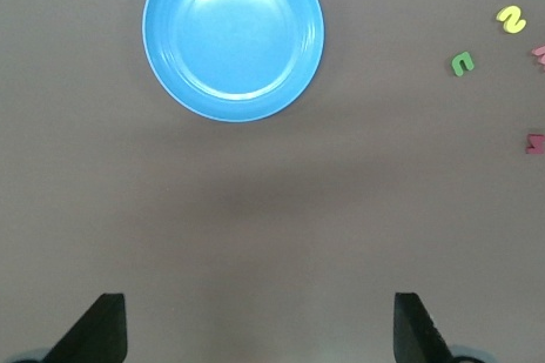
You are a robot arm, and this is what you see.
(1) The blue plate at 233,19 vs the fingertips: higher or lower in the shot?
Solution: higher
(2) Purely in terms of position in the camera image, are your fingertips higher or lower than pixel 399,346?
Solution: higher
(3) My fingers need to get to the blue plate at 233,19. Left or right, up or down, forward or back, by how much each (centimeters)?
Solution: 5.4 cm to the left, 15.6 cm up, 35.9 cm forward
